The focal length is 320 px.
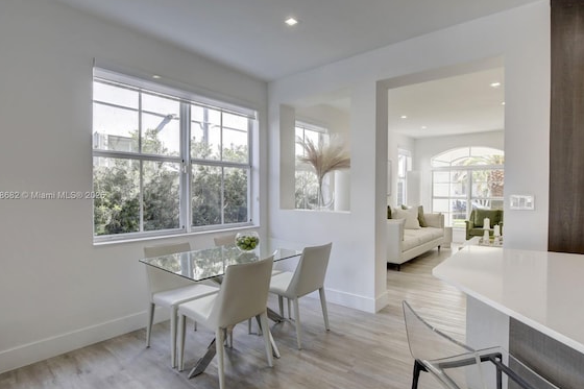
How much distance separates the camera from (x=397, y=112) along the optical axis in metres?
5.81

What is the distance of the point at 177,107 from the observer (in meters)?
3.44

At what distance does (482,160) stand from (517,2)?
641 cm

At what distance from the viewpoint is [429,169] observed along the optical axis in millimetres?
8600

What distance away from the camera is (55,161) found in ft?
8.33

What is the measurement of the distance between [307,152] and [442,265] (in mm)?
3030

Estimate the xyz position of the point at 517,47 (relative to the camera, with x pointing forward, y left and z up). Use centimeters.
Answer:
(233, -172, 112)

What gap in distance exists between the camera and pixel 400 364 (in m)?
2.28

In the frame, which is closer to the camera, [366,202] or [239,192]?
[366,202]

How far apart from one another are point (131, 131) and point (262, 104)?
5.59 feet

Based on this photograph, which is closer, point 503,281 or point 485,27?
point 503,281

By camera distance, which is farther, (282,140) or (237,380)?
(282,140)

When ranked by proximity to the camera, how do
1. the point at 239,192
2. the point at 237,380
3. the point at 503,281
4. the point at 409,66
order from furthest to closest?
the point at 239,192 > the point at 409,66 > the point at 237,380 > the point at 503,281

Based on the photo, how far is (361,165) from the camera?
131 inches

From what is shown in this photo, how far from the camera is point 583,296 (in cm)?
105

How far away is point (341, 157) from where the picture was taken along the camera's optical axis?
4219 mm

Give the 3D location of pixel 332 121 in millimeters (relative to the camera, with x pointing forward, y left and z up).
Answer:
(5534, -715, 1285)

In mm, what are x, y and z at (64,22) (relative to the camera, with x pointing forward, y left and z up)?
(2571, 1785, 1353)

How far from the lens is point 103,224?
2905mm

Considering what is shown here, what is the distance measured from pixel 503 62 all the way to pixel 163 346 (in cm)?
368

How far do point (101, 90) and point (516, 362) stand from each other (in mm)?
3452

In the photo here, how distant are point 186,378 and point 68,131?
82.1 inches

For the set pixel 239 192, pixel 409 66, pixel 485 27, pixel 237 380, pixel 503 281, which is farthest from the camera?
pixel 239 192
